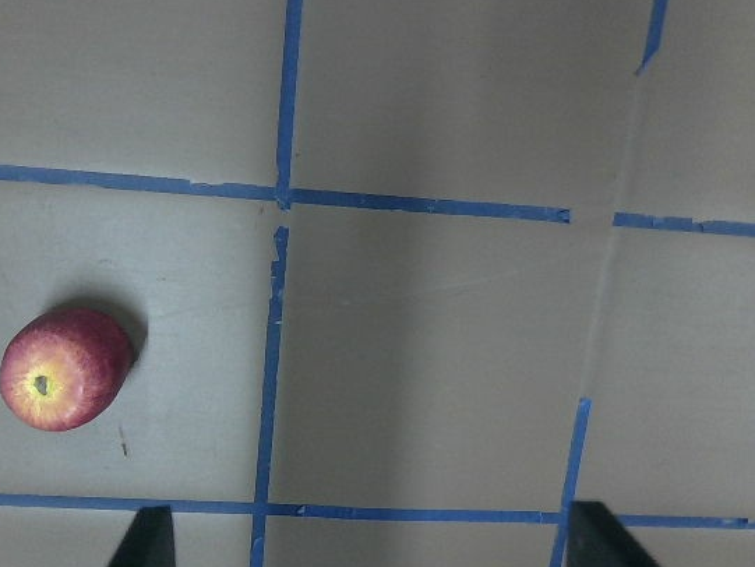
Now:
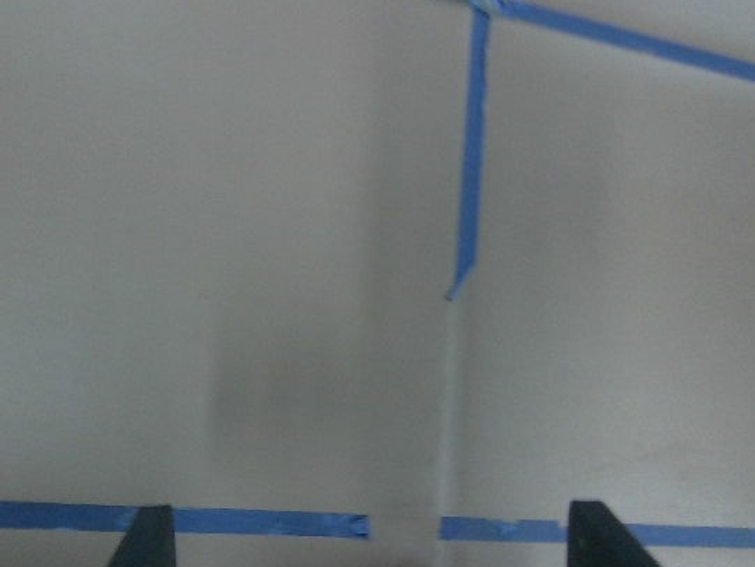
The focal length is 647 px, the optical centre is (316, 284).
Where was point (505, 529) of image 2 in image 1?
[656, 222]
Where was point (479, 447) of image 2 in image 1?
[645, 171]
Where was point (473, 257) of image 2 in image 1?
[656, 44]
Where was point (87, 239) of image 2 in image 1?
[415, 38]
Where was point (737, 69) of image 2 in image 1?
out of view
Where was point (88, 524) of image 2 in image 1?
[413, 206]
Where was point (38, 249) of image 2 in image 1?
[387, 45]
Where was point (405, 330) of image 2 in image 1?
[604, 95]
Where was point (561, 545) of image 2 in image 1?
[692, 234]
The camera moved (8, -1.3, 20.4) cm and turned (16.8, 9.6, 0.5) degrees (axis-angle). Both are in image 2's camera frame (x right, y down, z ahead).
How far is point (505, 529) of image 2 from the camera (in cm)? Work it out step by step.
Match in image 1: (656, 222)
Lens distortion: small
With the camera's turn undone = (656, 222) rotated by (-16.8, -9.6, -0.5) degrees = (531, 409)
Shift in y = 409 - 529 = -120 px
Pixels from centre = 409 - 284 = 125 px
Depth = (focal length × move down - pixels from centre × move ahead) / shift = (647 × (-1.3) - 125 × 20.4) / (-120) = (-841.1 - 2550) / (-120) = -3391.1 / (-120) = 28.3 cm
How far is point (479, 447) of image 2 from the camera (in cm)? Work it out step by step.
Match in image 1: (645, 171)
Lens distortion: small
With the camera's turn undone = (645, 171) rotated by (-16.8, -9.6, -0.5) degrees = (516, 362)
Shift in y = 362 - 447 = -85 px
Pixels from centre = 362 - 284 = 78 px
Depth = (focal length × move down - pixels from centre × move ahead) / shift = (647 × (-1.3) - 78 × 20.4) / (-85) = (-841.1 - 1591.2) / (-85) = -2432.3 / (-85) = 28.6 cm
